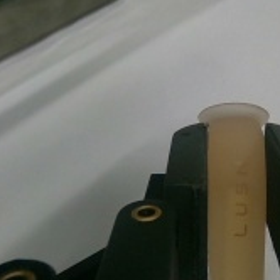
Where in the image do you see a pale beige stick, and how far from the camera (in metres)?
(236, 189), 0.086 metres

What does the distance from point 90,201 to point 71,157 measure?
0.068 ft

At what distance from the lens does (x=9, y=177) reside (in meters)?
0.153

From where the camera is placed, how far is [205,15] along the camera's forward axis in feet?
0.656

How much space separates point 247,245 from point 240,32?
5.63 inches

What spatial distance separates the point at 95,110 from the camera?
16.9 centimetres

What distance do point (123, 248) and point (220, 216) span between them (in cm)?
3.1

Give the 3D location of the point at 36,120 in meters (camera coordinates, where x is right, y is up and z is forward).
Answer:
(-0.043, 0.008, 0.165)

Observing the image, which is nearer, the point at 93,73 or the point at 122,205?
the point at 122,205

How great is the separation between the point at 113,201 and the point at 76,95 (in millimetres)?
53

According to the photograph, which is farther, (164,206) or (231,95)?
(231,95)

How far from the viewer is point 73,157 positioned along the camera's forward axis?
15.8 centimetres

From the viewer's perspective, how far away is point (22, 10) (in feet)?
0.536

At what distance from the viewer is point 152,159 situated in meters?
0.159

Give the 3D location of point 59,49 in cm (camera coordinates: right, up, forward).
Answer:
(-3.7, 4.3, 18.3)

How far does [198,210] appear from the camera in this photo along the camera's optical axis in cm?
7.4

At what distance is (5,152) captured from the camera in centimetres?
15.8

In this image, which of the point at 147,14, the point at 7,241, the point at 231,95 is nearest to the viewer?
the point at 7,241
